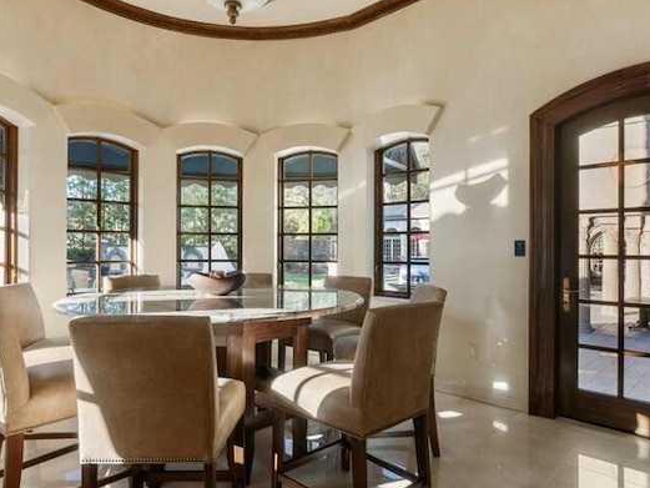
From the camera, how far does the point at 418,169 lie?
393 centimetres

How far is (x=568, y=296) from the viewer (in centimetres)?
305

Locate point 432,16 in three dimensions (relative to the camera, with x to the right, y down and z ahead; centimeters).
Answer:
(88, -186, 365)

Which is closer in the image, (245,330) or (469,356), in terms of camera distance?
(245,330)

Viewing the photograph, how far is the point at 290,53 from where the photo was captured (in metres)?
4.33

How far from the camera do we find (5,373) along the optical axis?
163 cm

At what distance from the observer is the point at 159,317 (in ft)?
4.55

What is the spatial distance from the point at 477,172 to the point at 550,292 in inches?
40.0

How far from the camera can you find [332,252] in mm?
4369

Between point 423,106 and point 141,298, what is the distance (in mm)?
2596

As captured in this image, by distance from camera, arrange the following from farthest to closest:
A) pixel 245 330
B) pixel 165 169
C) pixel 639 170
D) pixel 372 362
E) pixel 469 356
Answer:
pixel 165 169
pixel 469 356
pixel 639 170
pixel 245 330
pixel 372 362

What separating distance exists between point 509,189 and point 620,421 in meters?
1.66

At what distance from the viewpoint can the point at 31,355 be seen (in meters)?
2.22

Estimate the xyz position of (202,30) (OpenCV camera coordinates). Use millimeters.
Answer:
(-1171, -2036, 4208)

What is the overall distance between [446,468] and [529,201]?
1.86 meters

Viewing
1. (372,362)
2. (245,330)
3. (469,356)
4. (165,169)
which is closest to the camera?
(372,362)

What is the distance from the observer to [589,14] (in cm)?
290

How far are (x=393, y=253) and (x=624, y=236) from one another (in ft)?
5.85

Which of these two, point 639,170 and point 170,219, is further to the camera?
point 170,219

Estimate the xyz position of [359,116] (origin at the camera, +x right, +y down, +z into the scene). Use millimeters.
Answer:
(323, -1185, 4130)

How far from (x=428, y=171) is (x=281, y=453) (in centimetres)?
263

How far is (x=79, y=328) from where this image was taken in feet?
4.47
